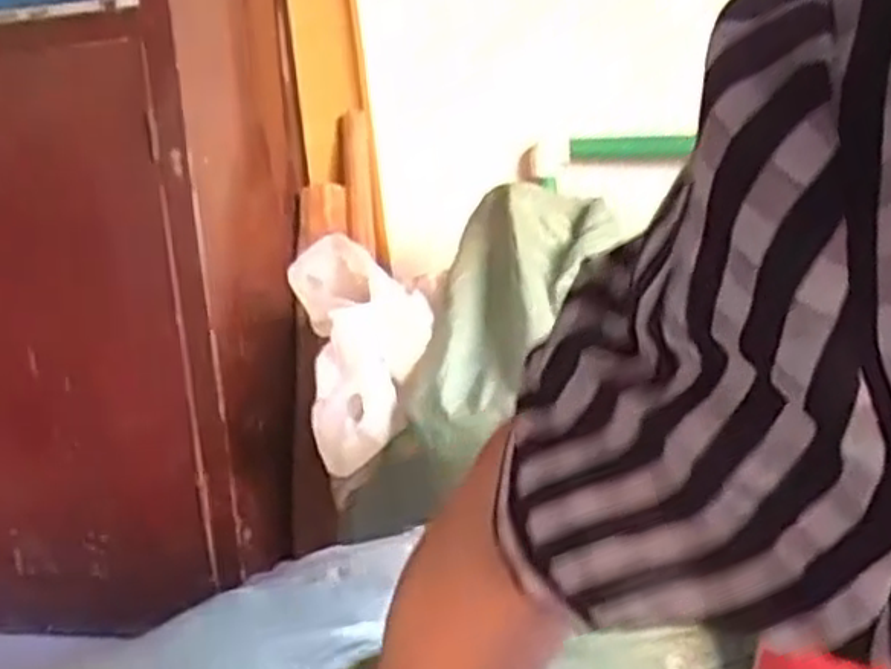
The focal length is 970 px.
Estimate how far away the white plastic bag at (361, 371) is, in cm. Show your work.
Edge pixels: (331, 233), (367, 465)
Real size ≈ 26.6 cm
Size in the image = √((367 − 331)² + (465 − 233)²) = 235 px
Distance = focal length × real size ÷ size in the image = 970 × 26.6 ÷ 235 = 109.8 cm
